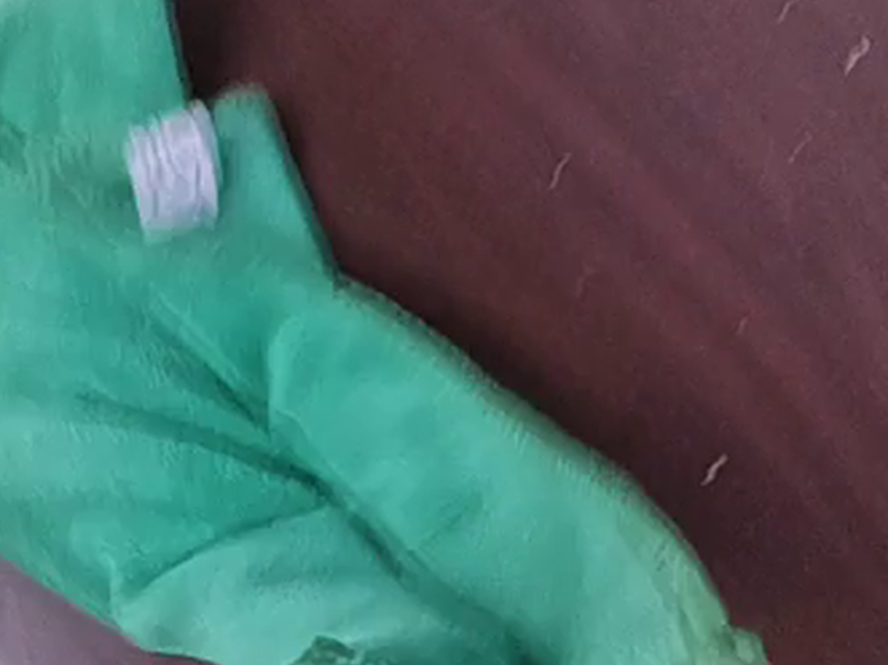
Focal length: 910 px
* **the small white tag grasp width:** 2.5 cm
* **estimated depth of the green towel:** 25.1 cm
